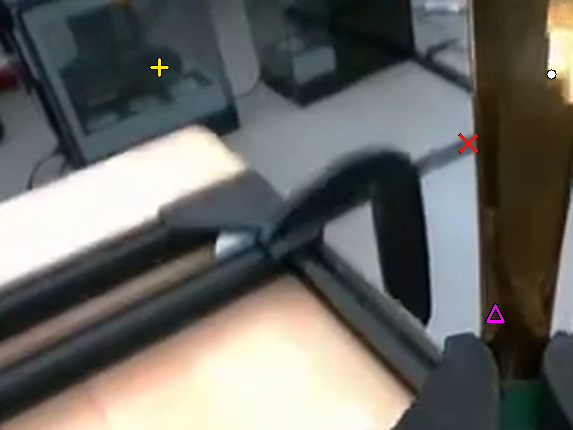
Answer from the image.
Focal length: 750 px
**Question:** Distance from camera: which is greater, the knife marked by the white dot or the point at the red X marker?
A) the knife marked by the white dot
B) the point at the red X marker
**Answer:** B

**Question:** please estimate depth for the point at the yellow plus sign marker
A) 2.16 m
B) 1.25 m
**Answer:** A

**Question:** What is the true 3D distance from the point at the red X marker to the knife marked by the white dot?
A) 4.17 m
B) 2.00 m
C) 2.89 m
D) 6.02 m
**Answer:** B

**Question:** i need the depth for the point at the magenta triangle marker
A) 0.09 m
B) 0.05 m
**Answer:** A

